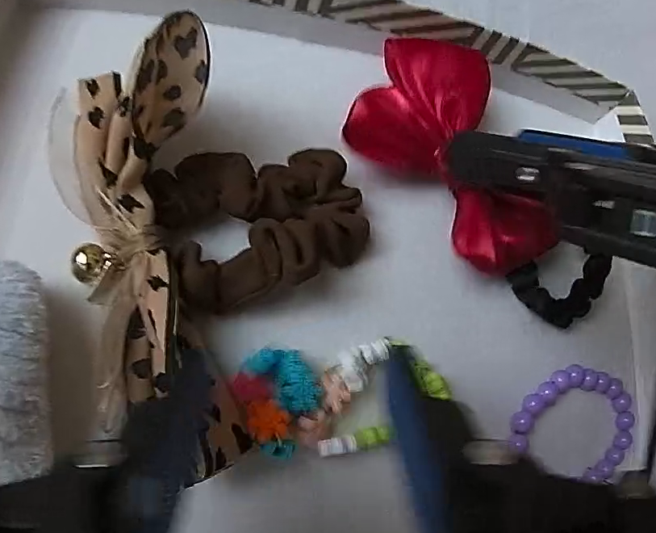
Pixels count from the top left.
The brown scrunchie at (274, 222) is how far from the camera (millimeters)? Roughly is fine. Number only.
155
Is it the case that the leopard bow at (145, 126) is closer to the camera than the spot at pixel (298, 361)?
yes
What's the depth to the spot at pixel (93, 254) (millimeters)? Roughly is fine. Number only.
145
How far does the spot at pixel (597, 272) lie from the point of view of this shot (millimeters)? Roughly is fine. Number only.
199
From this vantage point, how far off is the spot at pixel (210, 155) (millimeters)? Roughly is fine. Number only.
162
Judging from the image, how far is the brown scrunchie at (274, 222) from the spot at pixel (631, 249) (millimeters)? Roughly is fine. Number only.
104
Determine the additional camera distance of the spot at pixel (79, 162) over the spot at pixel (631, 249). I need it in millimeters. Roughly is fine. Number only.
49
